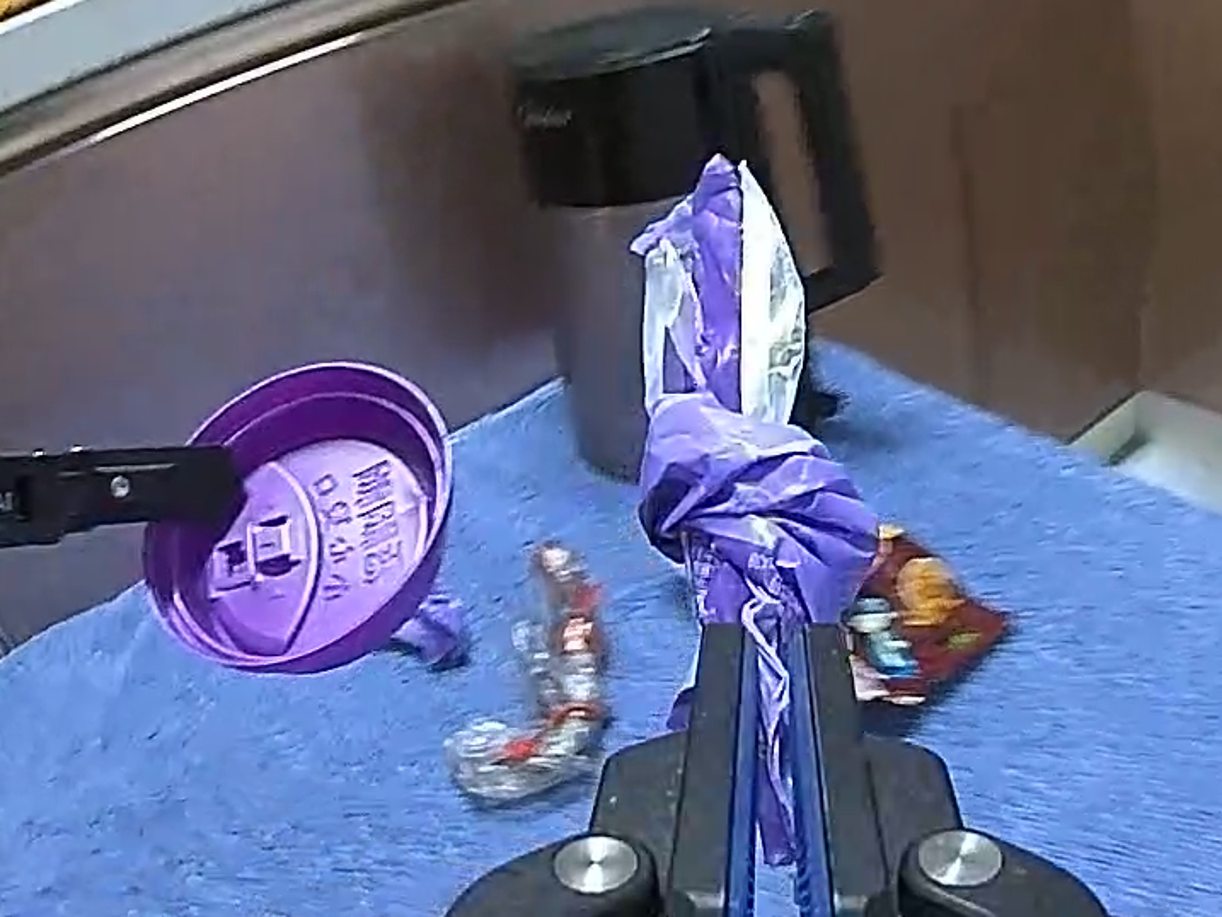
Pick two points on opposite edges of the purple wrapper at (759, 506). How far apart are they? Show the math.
Physical span ≈ 3.1 cm
Opposite edges: (655, 545), (845, 475)
Apparent span = √((845 − 655)² + (545 − 475)²) = 202 px
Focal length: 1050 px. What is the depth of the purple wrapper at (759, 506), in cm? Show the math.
Distance = focal length × physical span / apparent span = 1050 × 3.1 / 202 = 16.1 cm
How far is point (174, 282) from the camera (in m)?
0.54
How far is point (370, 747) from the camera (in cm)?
42.9
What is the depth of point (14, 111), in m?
0.45
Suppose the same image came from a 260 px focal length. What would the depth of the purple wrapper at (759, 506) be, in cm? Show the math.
Distance = focal length × physical span / apparent span = 260 × 3.1 / 202 = 4.0 cm
